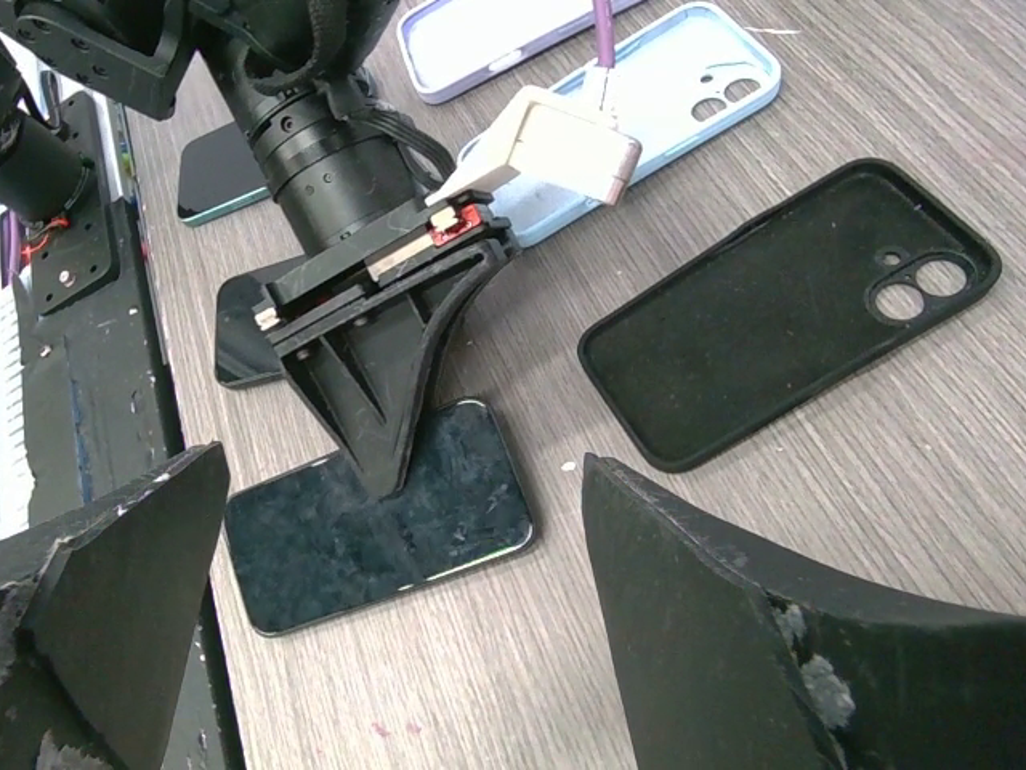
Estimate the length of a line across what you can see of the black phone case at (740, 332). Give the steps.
Actual size ~ 15.2 cm
Opposite edges: (613, 408), (948, 210)
Apparent size = sqrt((948 - 613)**2 + (408 - 210)**2) = 389 px
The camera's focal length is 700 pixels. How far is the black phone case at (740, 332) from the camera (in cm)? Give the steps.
Distance = focal length * actual size / apparent size = 700 * 15.2 / 389 = 27.4 cm
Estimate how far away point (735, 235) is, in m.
0.30
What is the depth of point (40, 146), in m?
0.46
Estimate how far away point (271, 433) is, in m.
0.37
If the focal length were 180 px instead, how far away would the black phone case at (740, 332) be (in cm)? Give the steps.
Distance = focal length * actual size / apparent size = 180 * 15.2 / 389 = 7.0 cm
